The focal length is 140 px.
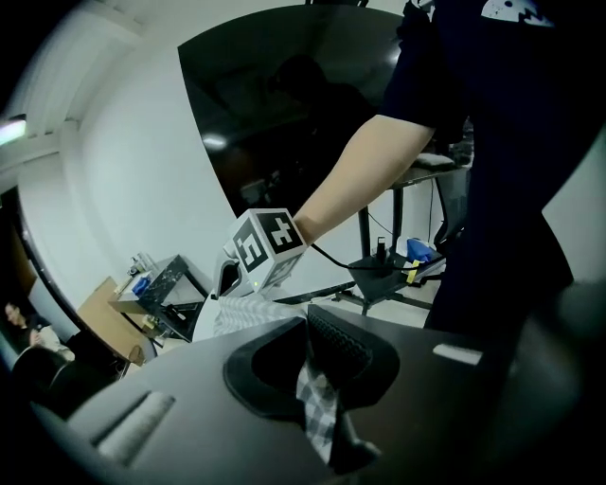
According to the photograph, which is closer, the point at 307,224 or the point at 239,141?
the point at 307,224

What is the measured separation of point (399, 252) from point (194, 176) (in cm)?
124.7

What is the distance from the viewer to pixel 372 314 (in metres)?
0.97

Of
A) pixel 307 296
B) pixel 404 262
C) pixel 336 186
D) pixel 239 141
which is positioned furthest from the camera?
pixel 307 296

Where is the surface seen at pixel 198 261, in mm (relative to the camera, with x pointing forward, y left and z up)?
(1011, 875, -191)

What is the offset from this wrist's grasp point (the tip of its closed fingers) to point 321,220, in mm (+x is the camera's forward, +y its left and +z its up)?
(109, -18, 82)

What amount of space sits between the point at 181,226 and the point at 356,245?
51.94 inches

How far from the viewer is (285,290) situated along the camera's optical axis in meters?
1.21

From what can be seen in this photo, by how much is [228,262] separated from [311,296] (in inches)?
46.01

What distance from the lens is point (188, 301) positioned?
3.953ft

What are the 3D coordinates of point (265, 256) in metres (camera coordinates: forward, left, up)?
(0.144, 0.041, -0.018)

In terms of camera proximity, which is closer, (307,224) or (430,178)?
(307,224)

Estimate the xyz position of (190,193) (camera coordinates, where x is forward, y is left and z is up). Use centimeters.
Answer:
(76.3, 74.1, 29.3)

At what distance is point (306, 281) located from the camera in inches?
46.31

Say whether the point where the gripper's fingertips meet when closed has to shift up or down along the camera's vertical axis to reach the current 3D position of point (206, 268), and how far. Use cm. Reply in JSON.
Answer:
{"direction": "down", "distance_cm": 19.7}

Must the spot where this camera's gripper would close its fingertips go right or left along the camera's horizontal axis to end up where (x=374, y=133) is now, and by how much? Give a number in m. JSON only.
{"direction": "right", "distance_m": 0.092}

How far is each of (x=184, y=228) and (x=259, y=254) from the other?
1.11 meters

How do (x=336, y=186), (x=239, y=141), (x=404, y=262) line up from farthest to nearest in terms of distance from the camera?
1. (x=404, y=262)
2. (x=239, y=141)
3. (x=336, y=186)

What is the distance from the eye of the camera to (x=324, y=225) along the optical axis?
0.733ft

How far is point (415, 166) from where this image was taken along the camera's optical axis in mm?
398

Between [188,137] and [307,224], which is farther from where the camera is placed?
[188,137]

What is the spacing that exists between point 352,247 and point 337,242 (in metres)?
0.14

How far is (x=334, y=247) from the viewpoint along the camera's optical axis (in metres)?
1.03

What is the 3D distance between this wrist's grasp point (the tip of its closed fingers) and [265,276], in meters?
0.07

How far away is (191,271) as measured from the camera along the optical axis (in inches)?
41.44

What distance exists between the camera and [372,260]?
0.67 m

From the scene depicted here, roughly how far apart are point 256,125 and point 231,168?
133 millimetres
